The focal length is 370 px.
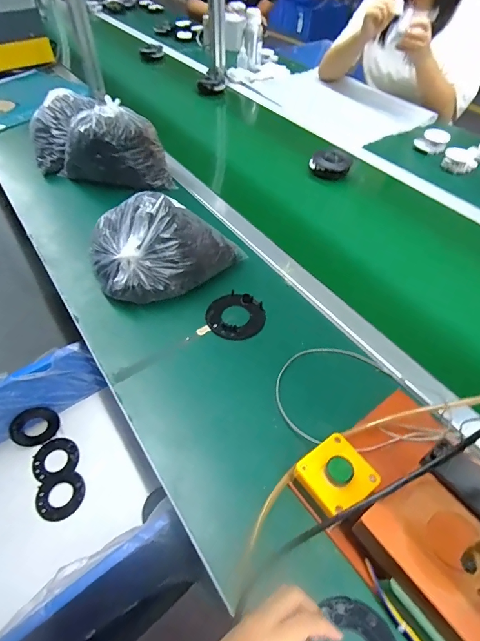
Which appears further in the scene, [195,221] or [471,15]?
[471,15]

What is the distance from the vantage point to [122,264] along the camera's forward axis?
0.59m

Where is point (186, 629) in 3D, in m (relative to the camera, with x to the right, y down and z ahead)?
(-0.071, 0.408, 0.499)

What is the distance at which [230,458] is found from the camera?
0.48m

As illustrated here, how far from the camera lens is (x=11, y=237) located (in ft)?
6.40

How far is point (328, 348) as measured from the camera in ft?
1.92

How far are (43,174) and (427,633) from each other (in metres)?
1.02

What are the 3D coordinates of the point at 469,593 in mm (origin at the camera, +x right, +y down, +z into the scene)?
(191, 227, 316)

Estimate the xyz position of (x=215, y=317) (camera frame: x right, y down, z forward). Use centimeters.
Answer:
(-4.0, -0.5, 61.3)

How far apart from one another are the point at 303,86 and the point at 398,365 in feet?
3.80

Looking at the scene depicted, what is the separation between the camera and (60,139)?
0.87 metres

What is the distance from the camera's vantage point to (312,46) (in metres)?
1.99

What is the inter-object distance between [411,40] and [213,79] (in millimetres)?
596

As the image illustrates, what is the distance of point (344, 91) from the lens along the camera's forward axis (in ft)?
4.20

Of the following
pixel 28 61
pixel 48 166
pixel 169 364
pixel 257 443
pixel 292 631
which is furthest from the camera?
pixel 28 61

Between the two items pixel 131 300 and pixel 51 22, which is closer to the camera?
pixel 131 300

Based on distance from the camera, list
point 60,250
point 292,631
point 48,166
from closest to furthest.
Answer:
point 292,631, point 60,250, point 48,166

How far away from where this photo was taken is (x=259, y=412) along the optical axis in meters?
0.51

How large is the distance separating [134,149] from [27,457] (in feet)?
2.28

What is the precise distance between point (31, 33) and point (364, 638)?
5.909 feet

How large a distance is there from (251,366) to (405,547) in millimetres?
289

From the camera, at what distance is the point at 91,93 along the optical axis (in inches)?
43.02

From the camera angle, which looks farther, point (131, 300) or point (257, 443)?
point (131, 300)
